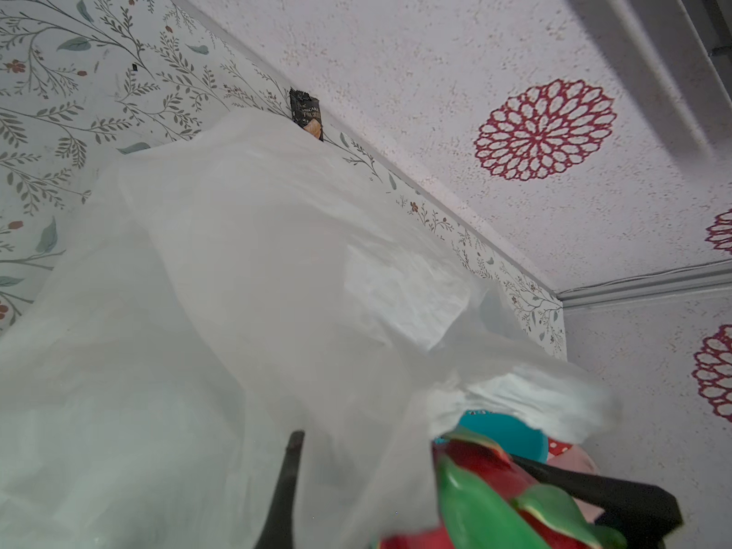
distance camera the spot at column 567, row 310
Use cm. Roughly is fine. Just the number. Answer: 89
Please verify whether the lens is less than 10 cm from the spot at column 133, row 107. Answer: nope
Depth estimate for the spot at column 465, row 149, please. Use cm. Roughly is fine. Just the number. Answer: 55
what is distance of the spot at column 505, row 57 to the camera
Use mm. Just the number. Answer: 431
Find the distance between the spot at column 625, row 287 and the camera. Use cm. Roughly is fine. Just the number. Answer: 80
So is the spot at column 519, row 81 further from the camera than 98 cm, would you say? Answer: nope
